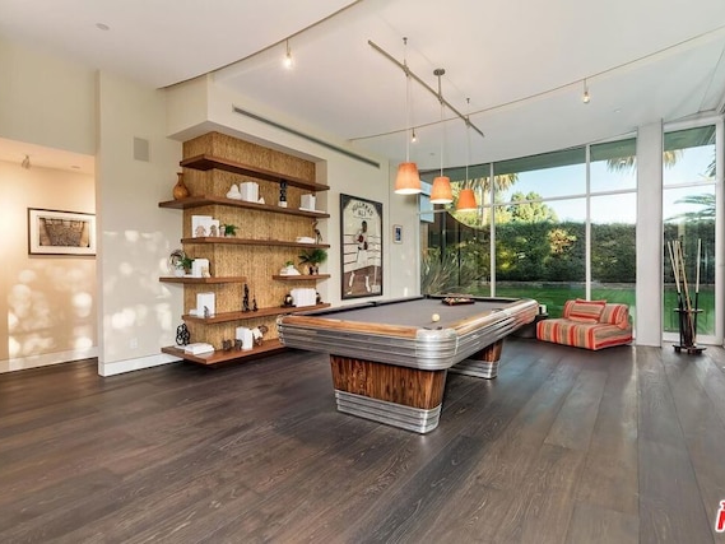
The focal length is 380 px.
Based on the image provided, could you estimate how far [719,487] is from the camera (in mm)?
2086

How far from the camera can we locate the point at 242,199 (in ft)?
16.7

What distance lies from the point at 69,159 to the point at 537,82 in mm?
5592

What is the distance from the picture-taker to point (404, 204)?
822 cm

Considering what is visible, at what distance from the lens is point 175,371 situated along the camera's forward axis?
4.66m

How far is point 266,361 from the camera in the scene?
510cm

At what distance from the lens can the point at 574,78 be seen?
4.28 metres

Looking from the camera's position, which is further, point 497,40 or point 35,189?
point 35,189

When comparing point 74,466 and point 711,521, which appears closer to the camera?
point 711,521

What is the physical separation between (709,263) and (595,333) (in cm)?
202

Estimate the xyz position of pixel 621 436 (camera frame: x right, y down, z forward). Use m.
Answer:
(1.87, 1.19, 2.72)

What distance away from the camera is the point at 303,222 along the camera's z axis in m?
6.22

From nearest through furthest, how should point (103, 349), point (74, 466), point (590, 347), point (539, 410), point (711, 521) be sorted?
point (711, 521), point (74, 466), point (539, 410), point (103, 349), point (590, 347)

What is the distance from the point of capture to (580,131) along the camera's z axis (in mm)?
5867

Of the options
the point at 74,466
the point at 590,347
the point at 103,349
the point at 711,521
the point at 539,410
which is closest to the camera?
the point at 711,521

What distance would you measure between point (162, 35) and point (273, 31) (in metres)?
1.05

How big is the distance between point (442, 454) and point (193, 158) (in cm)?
439

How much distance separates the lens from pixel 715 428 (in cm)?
282

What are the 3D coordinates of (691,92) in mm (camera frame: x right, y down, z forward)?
(4102, -2240, 4693)

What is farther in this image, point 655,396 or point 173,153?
point 173,153

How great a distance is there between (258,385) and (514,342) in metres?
4.11

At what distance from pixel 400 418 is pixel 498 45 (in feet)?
11.6

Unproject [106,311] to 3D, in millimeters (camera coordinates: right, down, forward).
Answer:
(-2948, 456, 4463)
